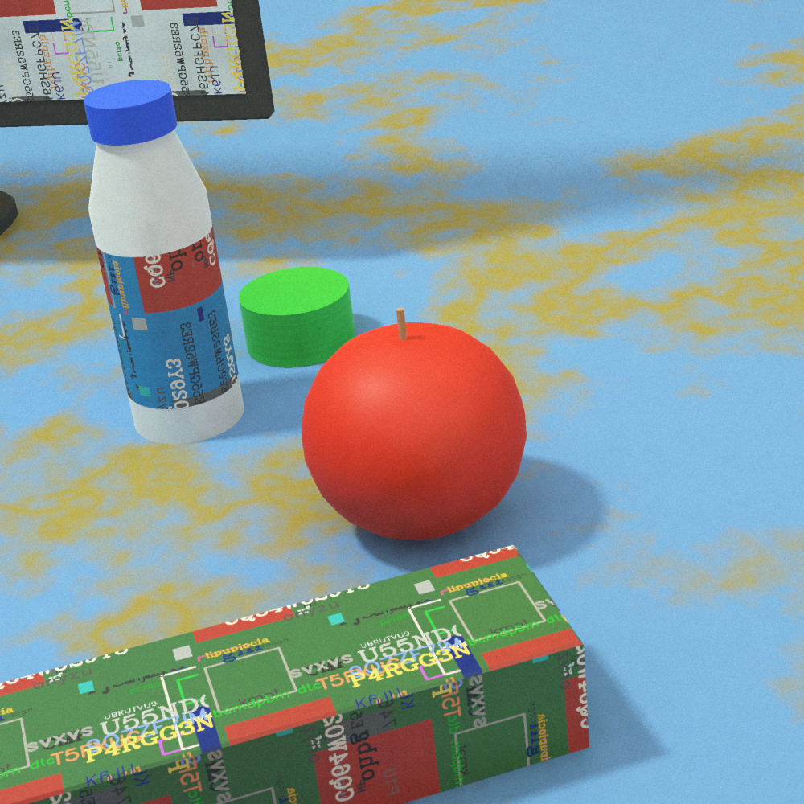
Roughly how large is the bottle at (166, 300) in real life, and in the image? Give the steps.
True span ≈ 13.2 cm
Endpoints: (123, 81), (195, 441)
Span in the image = sqrt((195 - 123)^2 + (441 - 81)^2) = 367 px
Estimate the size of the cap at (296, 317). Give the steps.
True span ≈ 4.4 cm
Endpoints: (244, 326), (352, 308)
Span in the image = sqrt((352 - 244)^2 + (326 - 308)^2) = 109 px
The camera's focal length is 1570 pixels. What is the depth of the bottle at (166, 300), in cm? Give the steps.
Distance from the camera = focal length * true span / span in the image = 1570 * 13.2 / 367 = 56.5 cm
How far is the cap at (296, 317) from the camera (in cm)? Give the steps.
Distance from the camera = focal length * true span / span in the image = 1570 * 4.4 / 109 = 63.4 cm
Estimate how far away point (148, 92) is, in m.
0.54
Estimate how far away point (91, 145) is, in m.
0.89
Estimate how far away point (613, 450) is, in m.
0.55
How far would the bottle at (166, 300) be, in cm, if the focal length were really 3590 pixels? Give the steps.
Distance from the camera = focal length * true span / span in the image = 3590 * 13.2 / 367 = 129.1 cm
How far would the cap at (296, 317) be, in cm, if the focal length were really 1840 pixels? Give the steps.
Distance from the camera = focal length * true span / span in the image = 1840 * 4.4 / 109 = 74.3 cm
